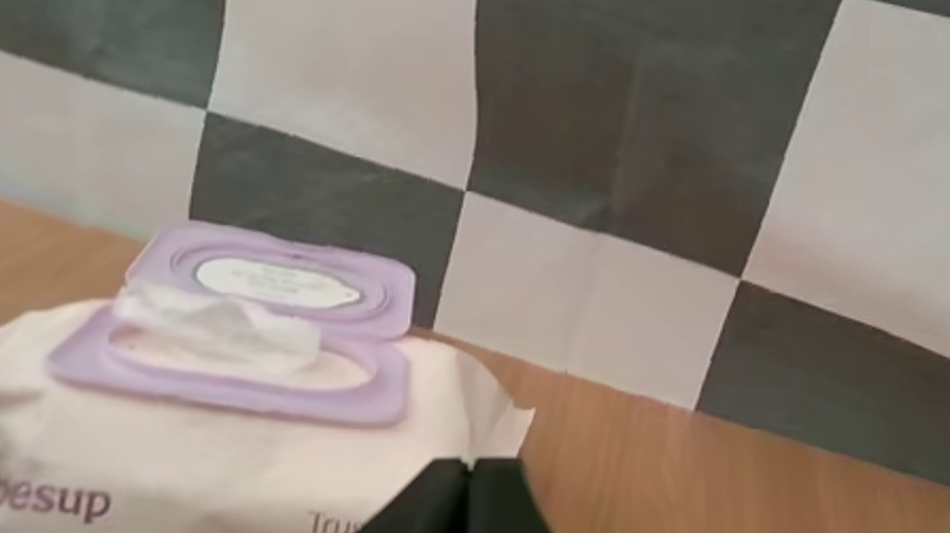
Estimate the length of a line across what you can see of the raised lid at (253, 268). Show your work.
True size ≈ 11.1 cm
Opposite edges: (149, 243), (410, 308)
Apparent size = √((410 - 149)² + (308 - 243)²) = 269 px
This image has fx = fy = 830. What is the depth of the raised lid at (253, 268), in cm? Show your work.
Distance from the camera = focal length · true size / apparent size = 830 · 11.1 / 269 = 34.2 cm
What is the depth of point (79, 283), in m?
0.43
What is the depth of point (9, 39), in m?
0.46
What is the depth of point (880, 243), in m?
0.40
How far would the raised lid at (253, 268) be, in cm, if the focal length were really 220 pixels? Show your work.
Distance from the camera = focal length · true size / apparent size = 220 · 11.1 / 269 = 9.1 cm
